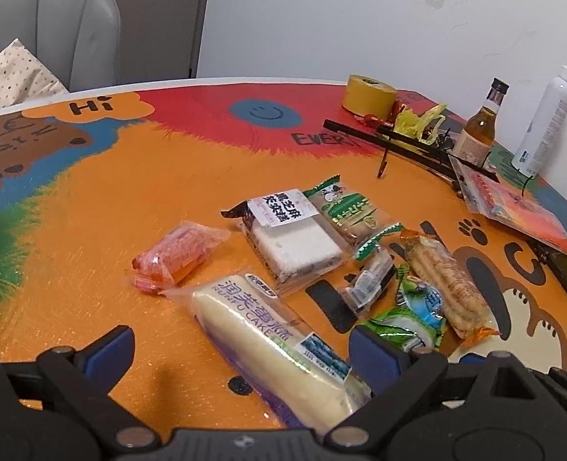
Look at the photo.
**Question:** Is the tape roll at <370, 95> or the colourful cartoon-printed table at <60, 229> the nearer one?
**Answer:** The colourful cartoon-printed table.

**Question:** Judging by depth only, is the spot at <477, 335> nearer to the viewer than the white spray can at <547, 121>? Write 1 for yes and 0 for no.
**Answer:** 1

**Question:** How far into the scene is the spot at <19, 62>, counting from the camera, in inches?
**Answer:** 26.3 in.

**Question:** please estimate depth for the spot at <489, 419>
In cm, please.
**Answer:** 6.0 cm.

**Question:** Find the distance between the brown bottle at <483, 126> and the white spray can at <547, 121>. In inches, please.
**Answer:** 8.6 in.

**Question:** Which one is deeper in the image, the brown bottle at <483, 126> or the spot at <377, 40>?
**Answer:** The spot at <377, 40>.

